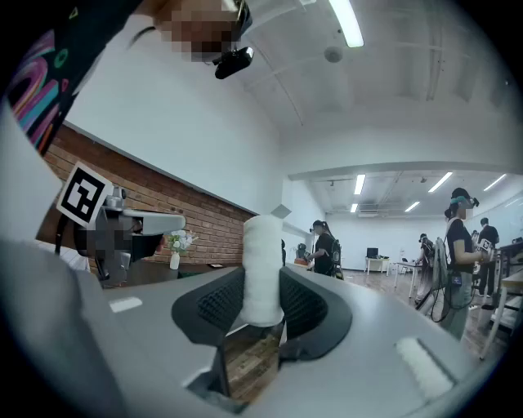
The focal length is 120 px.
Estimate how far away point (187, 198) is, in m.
0.987
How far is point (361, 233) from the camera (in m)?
4.288
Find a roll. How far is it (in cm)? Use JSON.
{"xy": [263, 253], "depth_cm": 10.4}
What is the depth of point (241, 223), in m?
1.540
